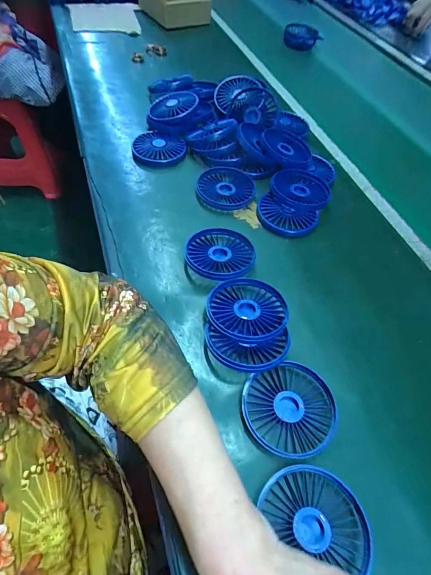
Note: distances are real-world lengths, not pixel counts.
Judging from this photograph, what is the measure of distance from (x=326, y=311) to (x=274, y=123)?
0.356 meters

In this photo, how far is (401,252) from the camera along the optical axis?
1.543 feet

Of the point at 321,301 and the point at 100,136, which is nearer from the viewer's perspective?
the point at 321,301

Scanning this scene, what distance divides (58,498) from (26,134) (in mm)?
1335

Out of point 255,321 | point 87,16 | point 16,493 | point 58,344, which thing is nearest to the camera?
point 16,493

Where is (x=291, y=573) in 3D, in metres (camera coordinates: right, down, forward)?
(0.046, 0.174, 0.203)

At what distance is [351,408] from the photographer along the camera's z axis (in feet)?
1.139

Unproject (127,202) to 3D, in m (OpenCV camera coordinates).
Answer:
(-0.129, -0.124, 0.483)

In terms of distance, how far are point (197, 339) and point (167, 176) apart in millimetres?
288

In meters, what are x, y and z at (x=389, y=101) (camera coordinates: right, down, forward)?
(0.597, -0.638, 1.151)

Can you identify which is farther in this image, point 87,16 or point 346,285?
point 87,16

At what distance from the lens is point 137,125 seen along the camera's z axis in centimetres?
57.4

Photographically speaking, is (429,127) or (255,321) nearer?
(255,321)

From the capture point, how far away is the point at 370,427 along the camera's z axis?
0.339m

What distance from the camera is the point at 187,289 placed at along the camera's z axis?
1.302ft

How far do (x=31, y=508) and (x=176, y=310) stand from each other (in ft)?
0.725

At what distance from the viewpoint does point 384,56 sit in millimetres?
1034

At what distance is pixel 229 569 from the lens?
0.652 feet

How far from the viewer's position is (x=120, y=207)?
0.475 meters

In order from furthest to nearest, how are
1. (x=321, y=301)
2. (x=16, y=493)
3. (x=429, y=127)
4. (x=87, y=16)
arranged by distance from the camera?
(x=429, y=127) → (x=87, y=16) → (x=321, y=301) → (x=16, y=493)

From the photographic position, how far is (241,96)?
0.583 metres

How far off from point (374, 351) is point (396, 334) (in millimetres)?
38

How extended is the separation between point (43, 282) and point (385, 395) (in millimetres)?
350
